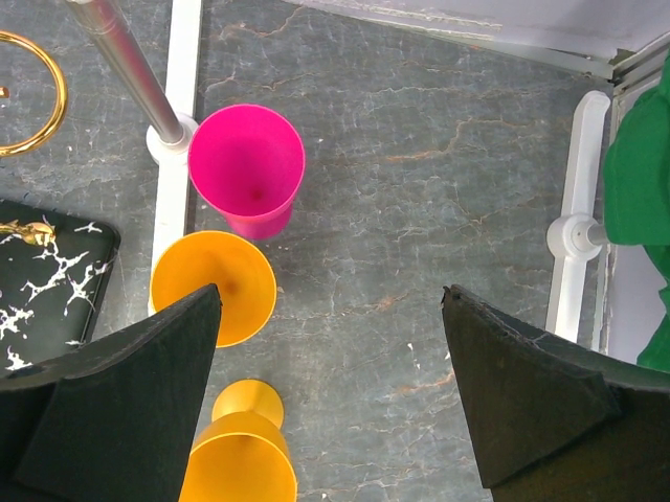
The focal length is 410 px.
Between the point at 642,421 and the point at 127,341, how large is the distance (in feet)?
0.321

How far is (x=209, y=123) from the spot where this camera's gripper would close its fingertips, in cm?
20.1

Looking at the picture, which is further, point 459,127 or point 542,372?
point 459,127

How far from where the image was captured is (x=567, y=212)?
19.58 inches

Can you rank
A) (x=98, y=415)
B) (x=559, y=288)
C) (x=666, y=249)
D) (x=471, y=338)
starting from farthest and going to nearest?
(x=559, y=288), (x=666, y=249), (x=471, y=338), (x=98, y=415)

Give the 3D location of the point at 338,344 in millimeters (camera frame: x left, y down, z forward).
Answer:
(-4, 103, 455)

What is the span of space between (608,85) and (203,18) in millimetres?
530

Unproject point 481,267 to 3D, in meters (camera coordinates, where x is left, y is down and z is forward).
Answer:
(-0.175, 0.018, 0.488)

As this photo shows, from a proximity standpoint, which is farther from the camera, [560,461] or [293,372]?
[293,372]

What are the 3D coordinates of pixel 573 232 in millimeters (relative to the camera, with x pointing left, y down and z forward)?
(-280, -23, 477)

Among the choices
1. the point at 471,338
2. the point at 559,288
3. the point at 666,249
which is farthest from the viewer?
the point at 559,288

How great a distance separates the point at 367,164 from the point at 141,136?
0.253m

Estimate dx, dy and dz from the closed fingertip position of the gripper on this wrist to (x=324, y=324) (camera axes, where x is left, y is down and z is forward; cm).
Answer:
(1.0, 6.4, 30.5)

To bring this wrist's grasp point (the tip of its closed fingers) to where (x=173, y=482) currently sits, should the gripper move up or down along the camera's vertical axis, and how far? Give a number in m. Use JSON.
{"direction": "down", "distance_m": 0.044}

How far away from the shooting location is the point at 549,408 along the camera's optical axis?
0.077 meters

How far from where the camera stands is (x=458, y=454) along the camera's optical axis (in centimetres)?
46.4

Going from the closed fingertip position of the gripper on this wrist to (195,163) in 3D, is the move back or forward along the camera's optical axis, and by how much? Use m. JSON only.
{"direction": "forward", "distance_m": 0.146}

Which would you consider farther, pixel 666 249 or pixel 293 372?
pixel 293 372

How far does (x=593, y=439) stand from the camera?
0.065 m

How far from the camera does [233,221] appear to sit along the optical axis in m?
0.318

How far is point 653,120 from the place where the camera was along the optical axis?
0.372 metres

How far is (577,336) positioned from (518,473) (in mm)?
487

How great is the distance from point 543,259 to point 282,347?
33.4cm

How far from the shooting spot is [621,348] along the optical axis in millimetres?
507

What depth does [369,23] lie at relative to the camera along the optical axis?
49.3 centimetres

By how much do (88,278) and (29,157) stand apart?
0.148m

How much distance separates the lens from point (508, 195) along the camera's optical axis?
50.1cm
